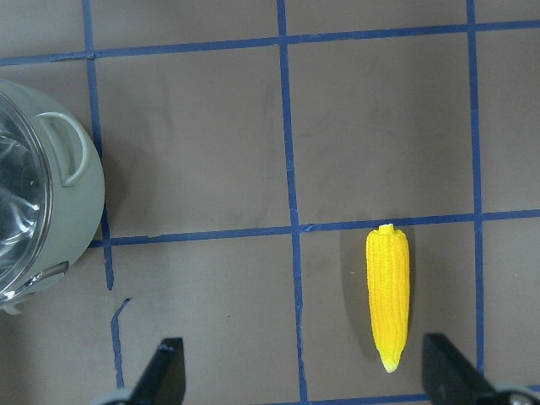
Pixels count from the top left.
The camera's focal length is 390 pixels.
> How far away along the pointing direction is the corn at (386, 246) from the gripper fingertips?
11.9 inches
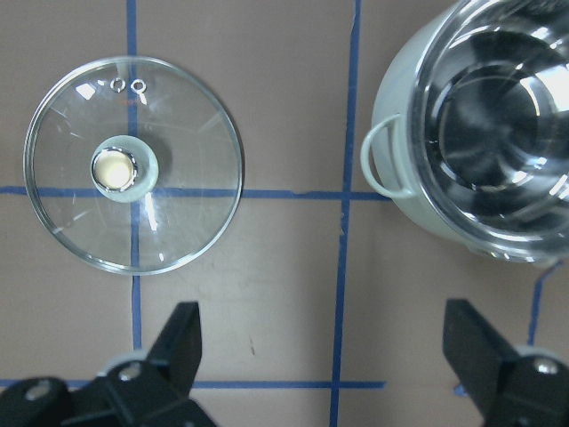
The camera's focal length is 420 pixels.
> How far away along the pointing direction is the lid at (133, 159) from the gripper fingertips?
10.0 inches
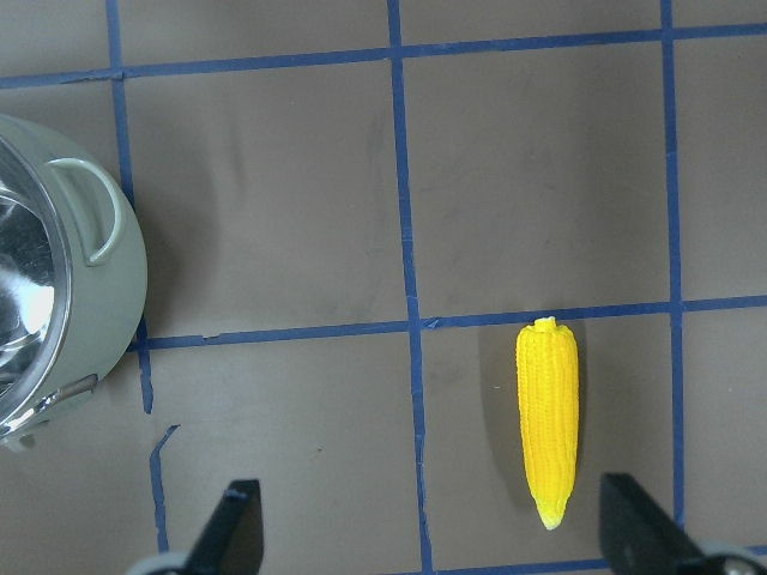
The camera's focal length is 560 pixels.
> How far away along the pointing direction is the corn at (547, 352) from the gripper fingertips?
11.7 inches
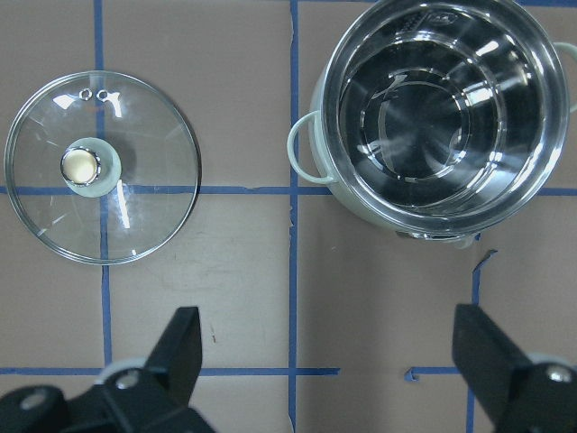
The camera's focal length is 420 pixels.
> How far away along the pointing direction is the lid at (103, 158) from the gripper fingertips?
12.9 inches
